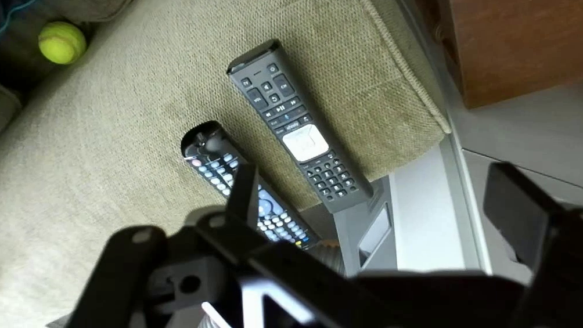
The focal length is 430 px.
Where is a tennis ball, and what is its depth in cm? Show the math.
Position in the image: (62, 43)
Edge pixels: (52, 62), (71, 24)
Size in the image = √((71 - 52)² + (62 - 24)²) = 42 px
True size ≈ 6.4 cm
Distance = focal length × true size / size in the image = 430 × 6.4 / 42 = 65.5 cm
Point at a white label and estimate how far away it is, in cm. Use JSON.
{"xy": [306, 143], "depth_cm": 38.9}
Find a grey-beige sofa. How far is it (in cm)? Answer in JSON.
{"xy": [94, 160], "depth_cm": 47.5}
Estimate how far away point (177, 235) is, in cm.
11.7
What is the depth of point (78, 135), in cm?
49.0
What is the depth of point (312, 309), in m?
0.078
